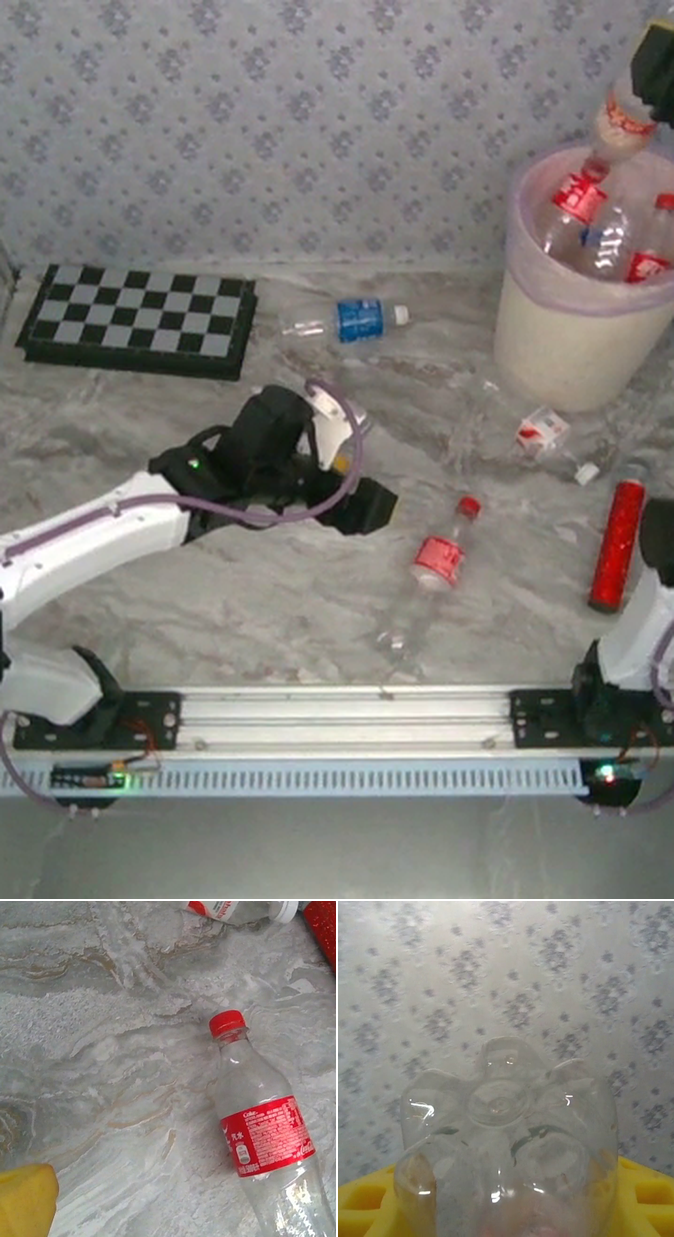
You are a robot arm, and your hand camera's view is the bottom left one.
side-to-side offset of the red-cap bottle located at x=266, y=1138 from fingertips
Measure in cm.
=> Looks like 3.6 centimeters to the right.
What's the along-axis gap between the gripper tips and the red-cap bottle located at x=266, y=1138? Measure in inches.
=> 4.5 inches in the pointing direction.
